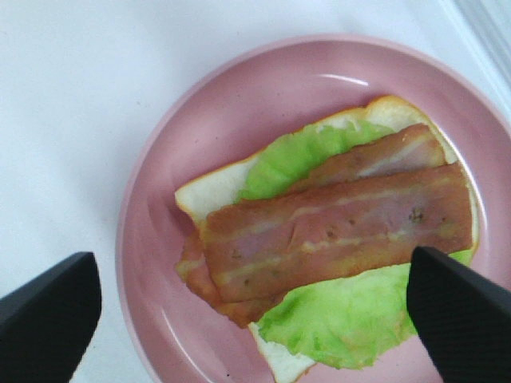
What is the distance that the fingertips are from the bacon at (272, 246)?
A. 10.5 cm
B. 18.5 cm
C. 3.4 cm
D. 6.0 cm
Answer: D.
